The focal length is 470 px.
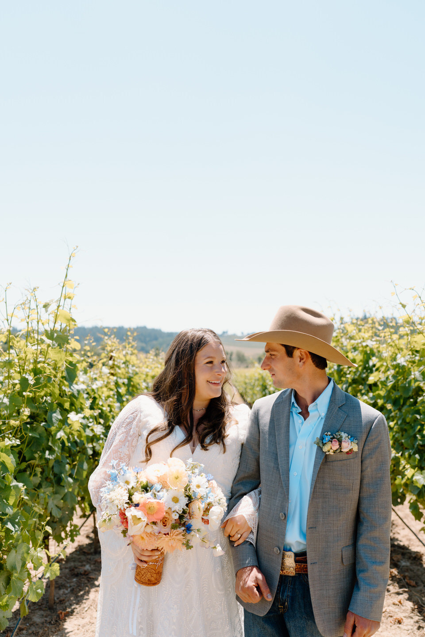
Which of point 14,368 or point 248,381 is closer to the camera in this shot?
point 14,368

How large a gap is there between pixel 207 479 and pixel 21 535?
1403 millimetres

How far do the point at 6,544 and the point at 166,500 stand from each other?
1.20 meters

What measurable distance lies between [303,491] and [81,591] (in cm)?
343

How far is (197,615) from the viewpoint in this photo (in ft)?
7.68

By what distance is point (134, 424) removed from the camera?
2.60m

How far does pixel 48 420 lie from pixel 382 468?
2250 mm

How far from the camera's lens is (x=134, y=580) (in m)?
2.42

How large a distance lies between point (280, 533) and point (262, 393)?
11136 mm

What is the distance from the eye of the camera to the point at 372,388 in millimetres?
5312

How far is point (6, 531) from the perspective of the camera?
2.62 metres

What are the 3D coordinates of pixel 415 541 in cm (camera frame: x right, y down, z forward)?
(239, 263, 557)

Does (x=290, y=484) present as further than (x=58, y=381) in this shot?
No

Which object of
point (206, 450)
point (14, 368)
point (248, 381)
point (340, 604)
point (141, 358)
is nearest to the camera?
point (340, 604)

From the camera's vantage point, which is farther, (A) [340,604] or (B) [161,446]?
(B) [161,446]

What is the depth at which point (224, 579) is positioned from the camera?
242 cm

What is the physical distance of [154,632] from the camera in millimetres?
2344

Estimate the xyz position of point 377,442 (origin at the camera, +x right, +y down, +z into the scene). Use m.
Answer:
(0.75, 0.56, 2.15)

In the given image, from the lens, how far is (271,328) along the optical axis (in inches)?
96.7

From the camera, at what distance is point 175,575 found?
237 cm

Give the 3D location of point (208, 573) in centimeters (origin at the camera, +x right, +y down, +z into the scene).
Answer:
(-2, 129, 238)

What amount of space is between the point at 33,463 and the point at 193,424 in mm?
1416

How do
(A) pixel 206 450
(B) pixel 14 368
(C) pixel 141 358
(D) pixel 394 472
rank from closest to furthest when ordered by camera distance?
1. (A) pixel 206 450
2. (B) pixel 14 368
3. (D) pixel 394 472
4. (C) pixel 141 358
